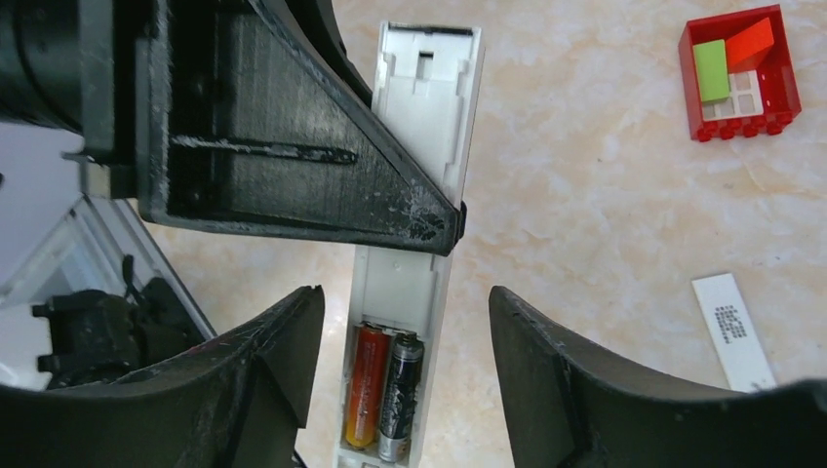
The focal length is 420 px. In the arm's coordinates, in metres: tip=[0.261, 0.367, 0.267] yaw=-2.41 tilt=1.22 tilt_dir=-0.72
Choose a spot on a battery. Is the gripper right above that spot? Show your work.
Battery: pixel (372, 340)
Spot straight below the gripper: (402, 294)
Gap right in the picture ≈ -0.007 m
Gap up in the picture ≈ -0.017 m
Picture right, in the arm's axes = (cos(yaw), sin(yaw)) = (cos(-2.41), sin(-2.41)) = (-0.744, -0.668)
Picture up, in the arm's axes = (-sin(yaw), cos(yaw)) = (0.668, -0.744)
Move = gap right * picture right + gap up * picture up = -0.007 * (-0.744, -0.668) + (-0.017) * (0.668, -0.744) = (-0.006, 0.017) m
Goal = tip + move = (0.261, 0.367) + (-0.006, 0.017) = (0.255, 0.384) m
Length of the move = sqrt((-0.006)^2 + 0.017^2) = 0.018 m
Lined up (within 0.02 m)? 0.018 < 0.02, so yes
